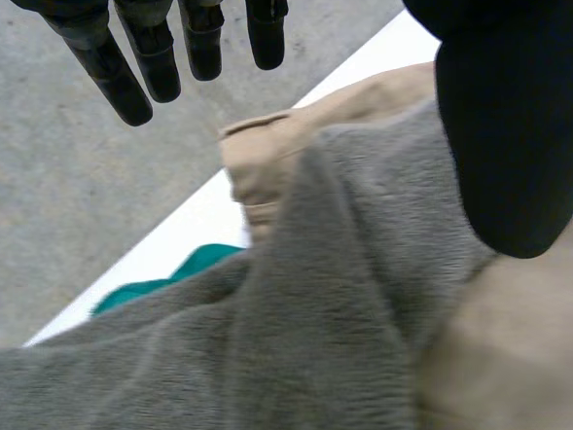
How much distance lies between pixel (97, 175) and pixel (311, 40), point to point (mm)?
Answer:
Around 433mm.
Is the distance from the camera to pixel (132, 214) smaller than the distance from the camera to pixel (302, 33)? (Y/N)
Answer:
Y.
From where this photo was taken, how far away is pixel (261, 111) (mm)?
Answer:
Around 656mm.
